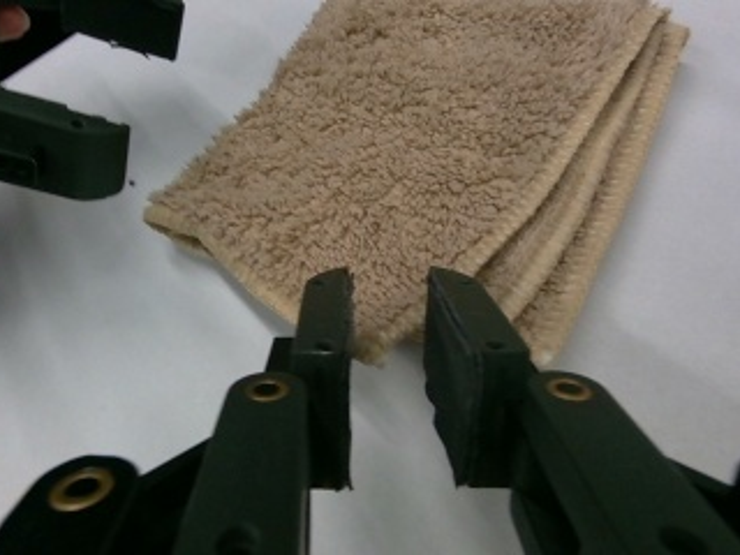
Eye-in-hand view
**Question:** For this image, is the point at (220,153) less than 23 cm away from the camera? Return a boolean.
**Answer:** True

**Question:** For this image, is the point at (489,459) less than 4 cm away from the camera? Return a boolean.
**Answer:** False

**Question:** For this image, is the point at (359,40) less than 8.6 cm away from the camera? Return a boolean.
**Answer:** False

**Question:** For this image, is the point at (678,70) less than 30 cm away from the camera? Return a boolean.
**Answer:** True

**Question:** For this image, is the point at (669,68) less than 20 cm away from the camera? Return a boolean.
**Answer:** True

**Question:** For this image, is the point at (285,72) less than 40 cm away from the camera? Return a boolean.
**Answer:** True

